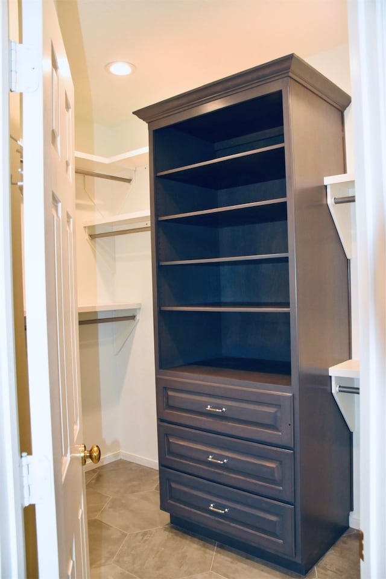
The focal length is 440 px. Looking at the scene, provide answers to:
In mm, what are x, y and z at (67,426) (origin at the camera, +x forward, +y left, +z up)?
(1080, 305, -335)

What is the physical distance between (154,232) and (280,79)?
968mm

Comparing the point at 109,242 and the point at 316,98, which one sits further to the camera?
the point at 109,242

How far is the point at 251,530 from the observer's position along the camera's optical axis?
2.03m

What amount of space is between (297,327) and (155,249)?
2.97 feet

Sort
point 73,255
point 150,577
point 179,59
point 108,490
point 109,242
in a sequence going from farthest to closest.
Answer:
point 109,242, point 108,490, point 179,59, point 150,577, point 73,255

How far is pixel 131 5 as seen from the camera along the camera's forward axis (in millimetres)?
1869

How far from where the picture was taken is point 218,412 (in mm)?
2139

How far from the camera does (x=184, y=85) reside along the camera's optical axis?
9.03ft

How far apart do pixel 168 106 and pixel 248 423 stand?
5.31 ft

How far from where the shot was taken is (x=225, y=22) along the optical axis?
2020 millimetres

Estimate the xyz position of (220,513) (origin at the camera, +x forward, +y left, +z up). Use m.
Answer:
(2.14, -0.13, -1.08)

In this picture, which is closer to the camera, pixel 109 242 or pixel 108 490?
pixel 108 490

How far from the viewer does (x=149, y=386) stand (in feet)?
10.6

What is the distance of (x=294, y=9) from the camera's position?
1920 millimetres

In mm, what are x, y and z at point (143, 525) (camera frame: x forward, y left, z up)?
(2453, 276, -1308)

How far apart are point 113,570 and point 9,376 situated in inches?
68.8

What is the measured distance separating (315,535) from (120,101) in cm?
273

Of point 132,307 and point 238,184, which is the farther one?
point 132,307

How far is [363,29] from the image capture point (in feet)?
2.43

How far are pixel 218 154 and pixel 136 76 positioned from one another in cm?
65

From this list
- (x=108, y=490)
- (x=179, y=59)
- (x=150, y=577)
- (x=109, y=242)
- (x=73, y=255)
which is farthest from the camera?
(x=109, y=242)

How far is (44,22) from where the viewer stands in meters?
0.85
